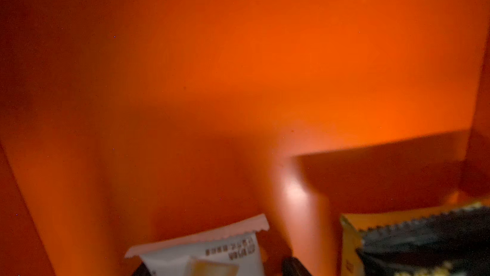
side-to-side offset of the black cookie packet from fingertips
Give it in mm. Right 66 mm.
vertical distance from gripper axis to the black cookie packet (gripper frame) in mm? Up 32 mm.
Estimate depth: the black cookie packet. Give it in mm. 61 mm.
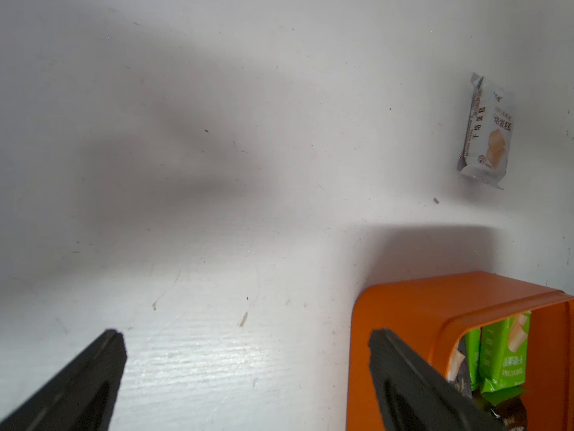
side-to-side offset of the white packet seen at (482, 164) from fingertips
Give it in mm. Right 200 mm.
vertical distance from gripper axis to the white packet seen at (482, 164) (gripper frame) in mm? Up 4 mm.
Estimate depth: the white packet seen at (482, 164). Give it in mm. 227 mm.
